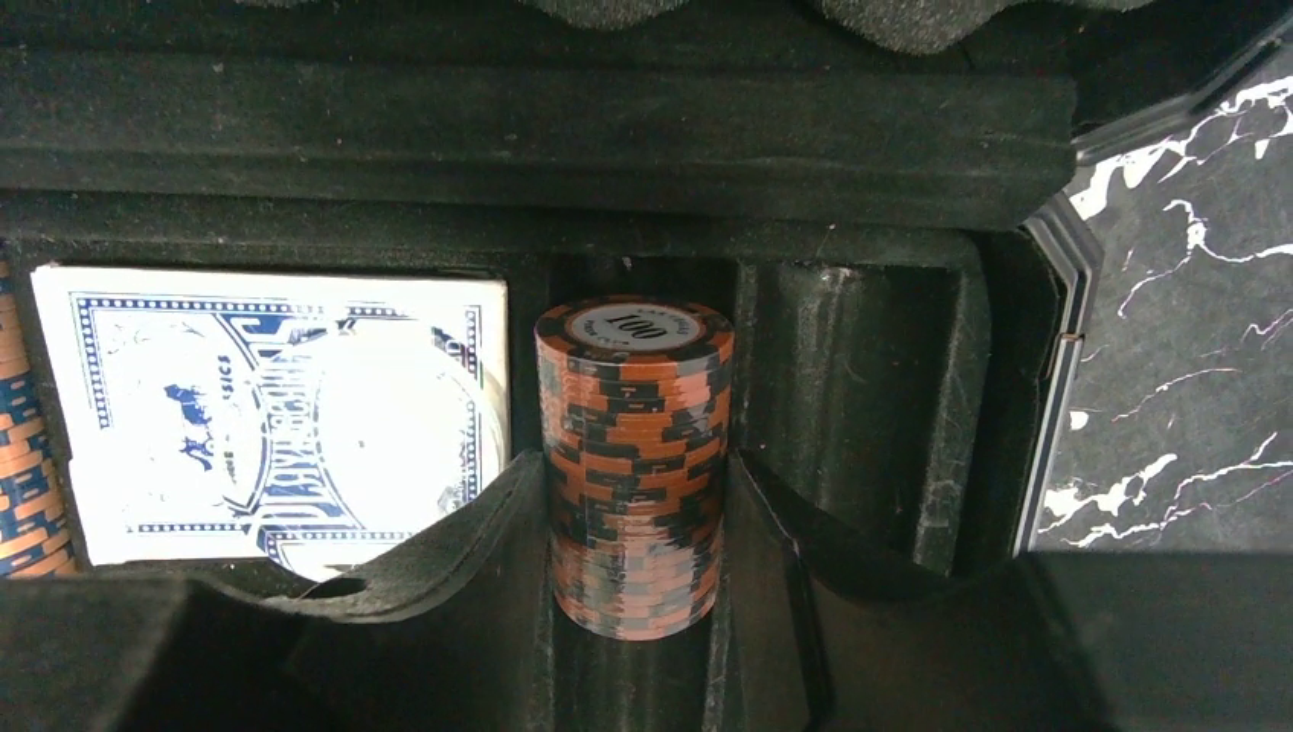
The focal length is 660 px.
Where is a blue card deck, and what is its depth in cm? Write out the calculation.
Position in the image: (276, 414)
Edge pixels: (64, 418), (509, 434)
Size in pixels = sqrt((509 - 64)^2 + (434 - 418)^2) = 445 px
Physical size: about 9.2 cm
Depth = focal length * physical size / size in pixels = 660 * 9.2 / 445 = 13.6 cm
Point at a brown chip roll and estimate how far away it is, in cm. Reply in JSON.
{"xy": [633, 459], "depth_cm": 12.2}
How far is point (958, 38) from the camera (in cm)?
10.7
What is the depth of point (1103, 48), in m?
0.105
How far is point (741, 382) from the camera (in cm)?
15.0
